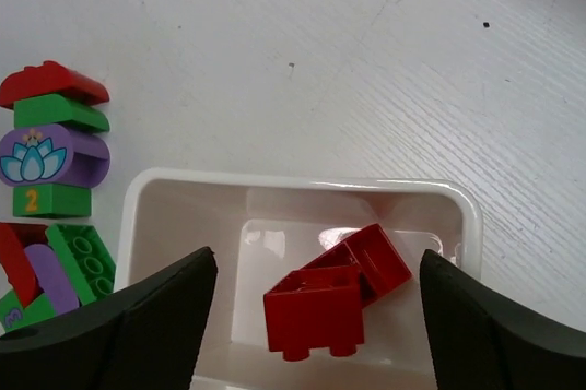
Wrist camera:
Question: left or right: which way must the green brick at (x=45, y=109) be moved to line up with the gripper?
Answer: Right.

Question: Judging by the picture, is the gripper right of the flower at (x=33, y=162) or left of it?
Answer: Right.

